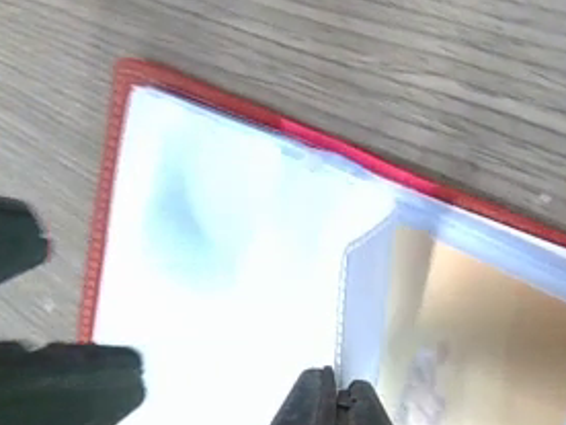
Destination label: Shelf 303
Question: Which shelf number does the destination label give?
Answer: Shelf 303

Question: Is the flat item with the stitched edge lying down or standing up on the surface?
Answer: It is lying down on the surface.

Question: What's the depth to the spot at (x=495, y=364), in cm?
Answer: 15.4 cm.

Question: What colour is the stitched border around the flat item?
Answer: The stitched border is red.

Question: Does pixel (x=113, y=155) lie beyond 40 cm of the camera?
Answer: No.

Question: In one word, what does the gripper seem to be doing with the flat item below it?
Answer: Reaching

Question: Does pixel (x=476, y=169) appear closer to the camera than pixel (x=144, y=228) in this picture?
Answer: Yes.

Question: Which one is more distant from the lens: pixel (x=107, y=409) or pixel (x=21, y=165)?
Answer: Pixel (x=21, y=165).

